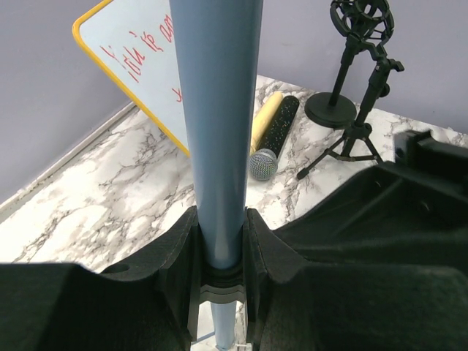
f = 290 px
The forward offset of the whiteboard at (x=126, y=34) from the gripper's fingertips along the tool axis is 32.9 cm.
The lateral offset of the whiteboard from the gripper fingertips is 14.7 cm left.
